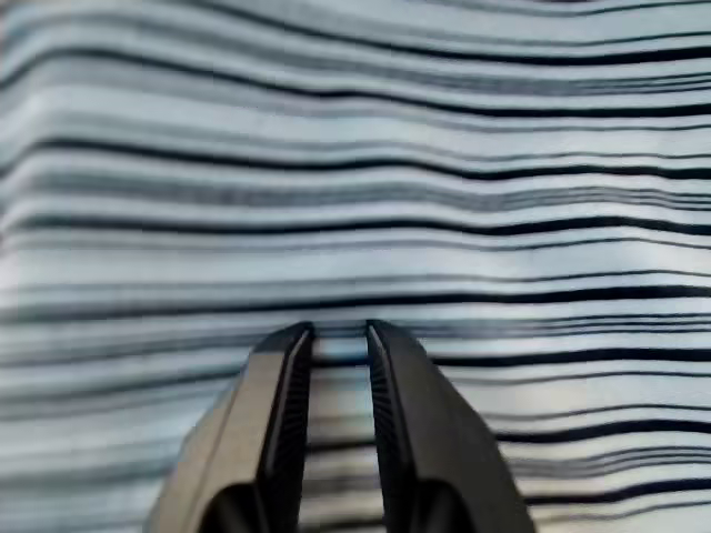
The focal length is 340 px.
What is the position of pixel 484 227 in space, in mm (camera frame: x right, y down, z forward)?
(45, -22, 115)

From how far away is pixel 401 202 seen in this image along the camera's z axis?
0.359ft

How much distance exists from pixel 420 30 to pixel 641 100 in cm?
8.9

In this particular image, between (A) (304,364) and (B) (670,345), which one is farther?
(B) (670,345)

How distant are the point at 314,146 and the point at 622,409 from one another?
133mm

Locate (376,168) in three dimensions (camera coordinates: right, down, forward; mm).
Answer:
(8, -40, 109)

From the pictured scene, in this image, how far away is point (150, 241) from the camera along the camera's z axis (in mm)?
94

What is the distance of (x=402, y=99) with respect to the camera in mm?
114

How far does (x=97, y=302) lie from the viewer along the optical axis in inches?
3.57

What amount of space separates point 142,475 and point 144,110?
10.0 centimetres

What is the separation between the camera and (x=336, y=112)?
10.8 centimetres

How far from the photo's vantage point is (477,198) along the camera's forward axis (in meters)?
0.116

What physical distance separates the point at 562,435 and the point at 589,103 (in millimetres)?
119

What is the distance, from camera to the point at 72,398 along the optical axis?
8.8 centimetres

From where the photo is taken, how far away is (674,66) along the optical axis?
12.9 cm

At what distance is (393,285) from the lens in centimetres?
10.7

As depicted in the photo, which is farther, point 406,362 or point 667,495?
point 667,495

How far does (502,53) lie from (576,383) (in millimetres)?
119

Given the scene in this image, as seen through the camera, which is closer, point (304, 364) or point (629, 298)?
point (304, 364)

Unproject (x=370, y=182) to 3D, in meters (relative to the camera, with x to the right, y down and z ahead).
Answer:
(0.006, -0.035, 0.108)

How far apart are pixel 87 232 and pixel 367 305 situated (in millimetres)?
81
